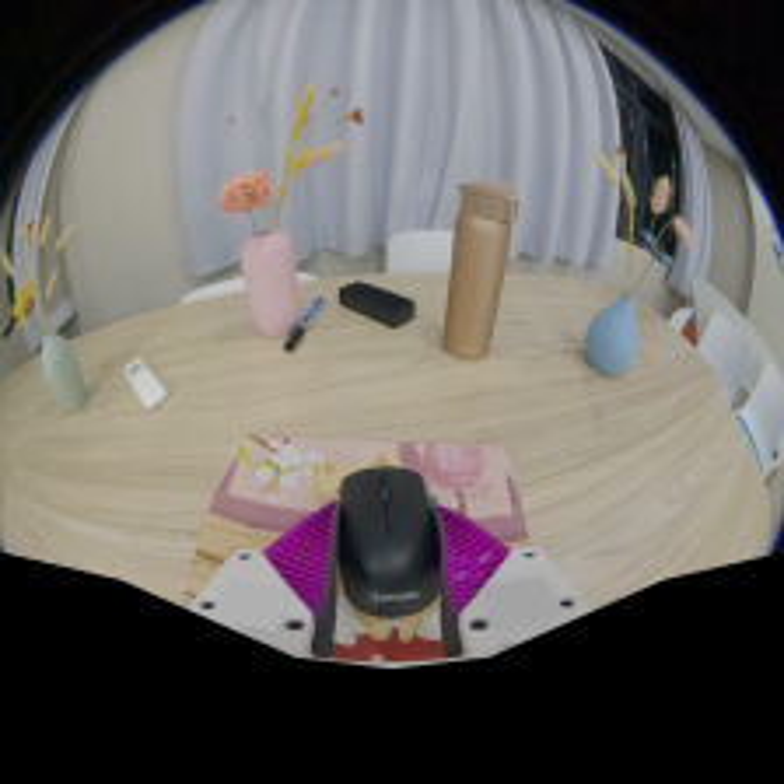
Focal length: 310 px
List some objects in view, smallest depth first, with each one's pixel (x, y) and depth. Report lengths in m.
pink floral mouse pad: [271, 484]; 0.234 m
orange flower: [250, 190]; 0.246 m
brown tumbler bottle: [481, 239]; 0.278 m
white remote control: [148, 390]; 0.301 m
pink vase: [267, 257]; 0.323 m
blue vase: [610, 341]; 0.329 m
blue pen: [295, 337]; 0.386 m
black case: [390, 309]; 0.414 m
white chair: [407, 250]; 0.881 m

